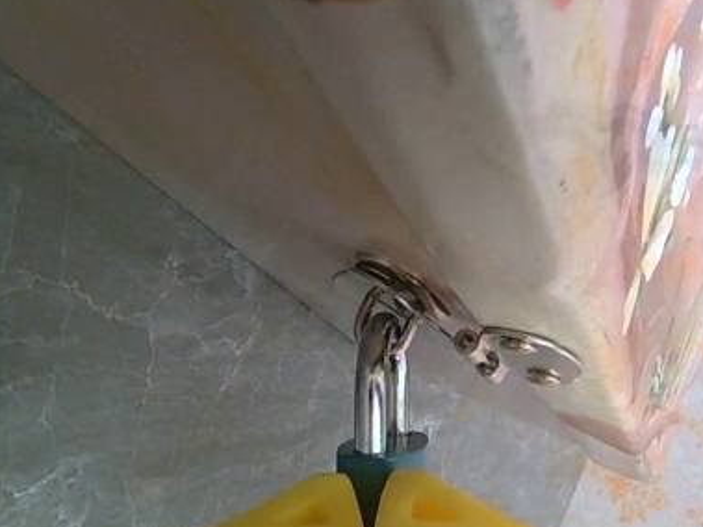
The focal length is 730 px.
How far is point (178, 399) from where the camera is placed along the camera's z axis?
0.522ft

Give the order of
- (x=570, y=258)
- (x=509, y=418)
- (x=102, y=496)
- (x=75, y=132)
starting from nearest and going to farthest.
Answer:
(x=570, y=258)
(x=75, y=132)
(x=102, y=496)
(x=509, y=418)

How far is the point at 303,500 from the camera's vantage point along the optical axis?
0.084 m

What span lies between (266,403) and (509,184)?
132mm

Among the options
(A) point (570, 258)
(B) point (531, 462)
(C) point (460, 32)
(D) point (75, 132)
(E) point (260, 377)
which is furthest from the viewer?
(B) point (531, 462)

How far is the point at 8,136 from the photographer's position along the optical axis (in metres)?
0.109

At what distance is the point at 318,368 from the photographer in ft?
0.663

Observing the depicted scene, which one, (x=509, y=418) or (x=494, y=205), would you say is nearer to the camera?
(x=494, y=205)

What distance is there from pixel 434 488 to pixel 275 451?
11.6 centimetres

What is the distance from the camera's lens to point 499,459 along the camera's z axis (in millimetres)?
375

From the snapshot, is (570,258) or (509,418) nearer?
(570,258)

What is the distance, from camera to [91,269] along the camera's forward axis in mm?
130

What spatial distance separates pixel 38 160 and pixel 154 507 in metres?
0.085

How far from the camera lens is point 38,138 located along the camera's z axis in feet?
0.372

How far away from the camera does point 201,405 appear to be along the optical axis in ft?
0.544

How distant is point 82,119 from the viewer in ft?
0.377

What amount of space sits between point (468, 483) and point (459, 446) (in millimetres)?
36

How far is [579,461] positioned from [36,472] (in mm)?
495

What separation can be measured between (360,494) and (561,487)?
48.3 centimetres

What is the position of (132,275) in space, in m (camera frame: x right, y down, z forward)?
(-0.041, 0.002, 0.138)

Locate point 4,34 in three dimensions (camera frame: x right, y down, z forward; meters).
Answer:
(-0.046, -0.030, 0.095)

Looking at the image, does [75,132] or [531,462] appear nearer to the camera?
[75,132]

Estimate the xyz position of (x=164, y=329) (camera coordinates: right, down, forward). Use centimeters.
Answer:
(-3.8, 1.3, 14.9)
